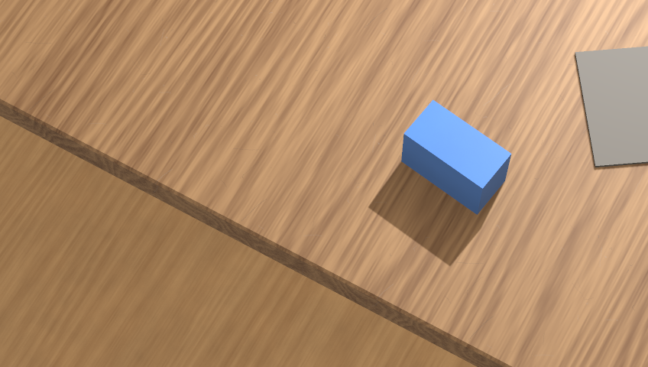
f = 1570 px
The distance from the camera to the block at (455, 157) is 40.9 inches.
Relative to the camera, the spot at pixel (613, 324) sits at a depth of 40.7 inches.
Measured from the camera, the spot at pixel (623, 63) is 43.9 inches away.
Along the camera's viewing axis, the spot at pixel (398, 60) is 44.1 inches out.
As for the spot at pixel (537, 158) and the spot at pixel (196, 231), the farther away is the spot at pixel (196, 231).
